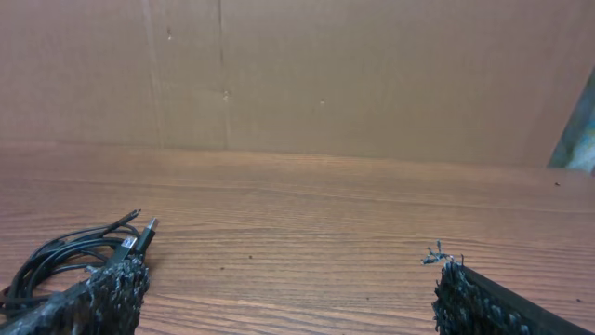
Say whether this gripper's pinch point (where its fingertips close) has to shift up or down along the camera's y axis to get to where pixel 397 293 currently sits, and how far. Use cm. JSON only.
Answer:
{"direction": "down", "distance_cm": 10.0}

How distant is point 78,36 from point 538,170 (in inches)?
36.74

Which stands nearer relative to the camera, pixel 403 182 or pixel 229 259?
pixel 229 259

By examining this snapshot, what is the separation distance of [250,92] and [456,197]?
0.415 meters

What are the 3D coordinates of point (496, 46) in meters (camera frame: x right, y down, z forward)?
(0.353, -0.210, 0.521)

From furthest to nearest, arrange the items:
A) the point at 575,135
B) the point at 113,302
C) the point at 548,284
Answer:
the point at 575,135 → the point at 548,284 → the point at 113,302

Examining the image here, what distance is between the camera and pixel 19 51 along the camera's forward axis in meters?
0.587

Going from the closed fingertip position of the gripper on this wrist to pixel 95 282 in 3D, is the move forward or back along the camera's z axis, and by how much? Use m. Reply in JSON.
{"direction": "back", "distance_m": 0.022}

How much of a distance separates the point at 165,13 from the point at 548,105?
2.380 ft

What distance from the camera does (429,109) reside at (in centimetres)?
57.7

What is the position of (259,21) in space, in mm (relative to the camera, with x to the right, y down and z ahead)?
(-62, -256, 533)

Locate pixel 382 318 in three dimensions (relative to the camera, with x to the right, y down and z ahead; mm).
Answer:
(84, 147, 288)

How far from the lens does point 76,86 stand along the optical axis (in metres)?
0.609

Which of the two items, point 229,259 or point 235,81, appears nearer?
point 229,259

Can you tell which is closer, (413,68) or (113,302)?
(113,302)

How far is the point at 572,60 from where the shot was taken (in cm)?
52.3

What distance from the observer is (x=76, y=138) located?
659 mm

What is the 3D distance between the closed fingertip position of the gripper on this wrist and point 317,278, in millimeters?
254

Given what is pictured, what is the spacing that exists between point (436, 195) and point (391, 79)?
22.5cm

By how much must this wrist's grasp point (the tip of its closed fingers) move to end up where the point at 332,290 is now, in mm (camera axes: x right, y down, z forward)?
(40, 97, 223)

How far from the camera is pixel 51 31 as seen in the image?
566 mm

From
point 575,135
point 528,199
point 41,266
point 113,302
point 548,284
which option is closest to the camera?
point 113,302

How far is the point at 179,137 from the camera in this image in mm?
640

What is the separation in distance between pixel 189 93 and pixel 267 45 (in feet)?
0.604

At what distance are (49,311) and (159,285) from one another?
28.9 centimetres

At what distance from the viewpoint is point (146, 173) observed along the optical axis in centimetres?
53.9

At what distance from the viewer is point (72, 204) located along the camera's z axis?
445 millimetres
